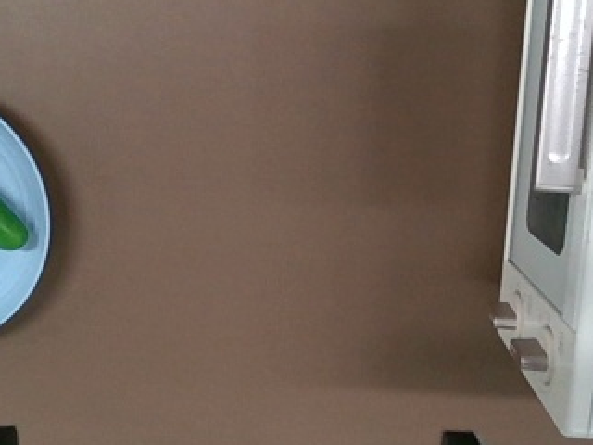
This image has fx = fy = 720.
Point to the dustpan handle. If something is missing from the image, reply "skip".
skip
Point to a handle, then give the depth in cm. If something is missing from the image, reply "skip".
(567, 73), 38.9 centimeters
Length of the straight line joining point (340, 345) and point (102, 75)? Reply in plain English.
About 30.6 centimeters, straight-line.
